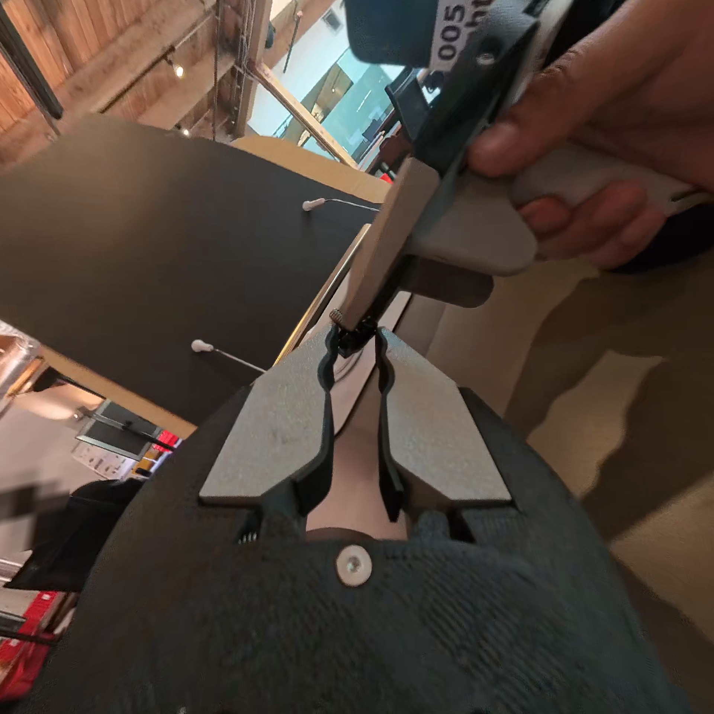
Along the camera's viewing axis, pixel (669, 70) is 9.9 cm out.
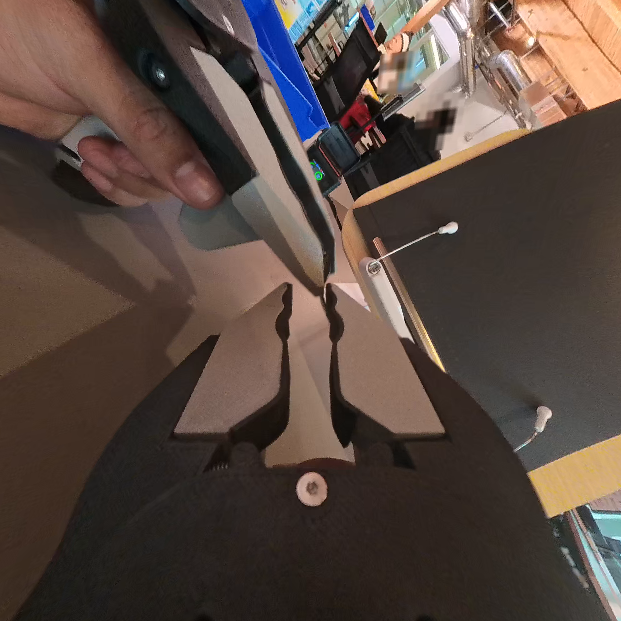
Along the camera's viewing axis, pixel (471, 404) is 7.1 cm out.
